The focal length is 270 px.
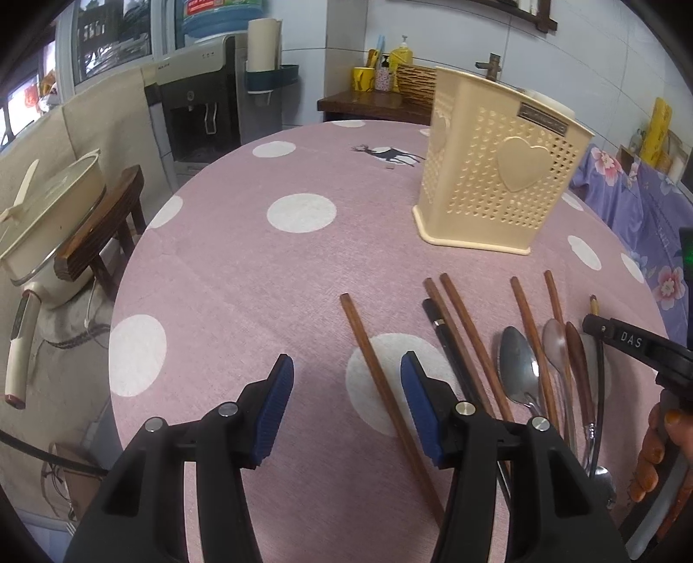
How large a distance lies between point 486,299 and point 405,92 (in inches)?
30.87

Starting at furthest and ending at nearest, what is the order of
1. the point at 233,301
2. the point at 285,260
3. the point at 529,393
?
the point at 285,260 > the point at 233,301 > the point at 529,393

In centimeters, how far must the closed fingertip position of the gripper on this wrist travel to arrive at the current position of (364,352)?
3.5

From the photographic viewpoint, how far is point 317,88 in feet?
2.24

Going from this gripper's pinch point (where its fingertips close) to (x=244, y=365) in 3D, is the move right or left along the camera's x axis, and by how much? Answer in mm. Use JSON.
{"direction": "left", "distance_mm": 64}

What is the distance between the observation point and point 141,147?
1.894 feet

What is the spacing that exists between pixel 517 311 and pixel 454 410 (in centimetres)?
16.5

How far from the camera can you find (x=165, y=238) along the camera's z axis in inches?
8.89

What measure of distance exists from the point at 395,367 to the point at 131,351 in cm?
19.3

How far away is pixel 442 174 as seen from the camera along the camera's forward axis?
0.611ft

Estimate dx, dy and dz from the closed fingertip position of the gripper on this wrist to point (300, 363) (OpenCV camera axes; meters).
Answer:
(-0.029, 0.010, 0.027)

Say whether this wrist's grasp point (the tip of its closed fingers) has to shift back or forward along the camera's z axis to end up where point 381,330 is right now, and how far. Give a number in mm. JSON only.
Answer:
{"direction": "forward", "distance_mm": 45}

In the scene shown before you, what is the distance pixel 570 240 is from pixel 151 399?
49.0 centimetres

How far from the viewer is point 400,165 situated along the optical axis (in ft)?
1.12

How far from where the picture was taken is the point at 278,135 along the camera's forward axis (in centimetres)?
41.1

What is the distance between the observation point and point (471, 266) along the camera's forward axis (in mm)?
221

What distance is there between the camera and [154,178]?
690mm

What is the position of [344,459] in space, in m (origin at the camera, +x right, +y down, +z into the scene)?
(-0.001, 0.091, 0.123)

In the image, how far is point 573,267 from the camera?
9.30 inches

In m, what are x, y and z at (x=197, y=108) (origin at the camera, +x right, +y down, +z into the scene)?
(-0.453, -0.553, 0.567)

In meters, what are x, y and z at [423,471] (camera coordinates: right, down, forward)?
(0.042, 0.100, 0.118)

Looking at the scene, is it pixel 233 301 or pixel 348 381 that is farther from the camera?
pixel 233 301

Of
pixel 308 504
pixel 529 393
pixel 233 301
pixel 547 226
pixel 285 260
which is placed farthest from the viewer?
pixel 547 226

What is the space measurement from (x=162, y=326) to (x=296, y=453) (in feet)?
0.44

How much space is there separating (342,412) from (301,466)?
40 millimetres

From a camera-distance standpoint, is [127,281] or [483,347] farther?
[127,281]
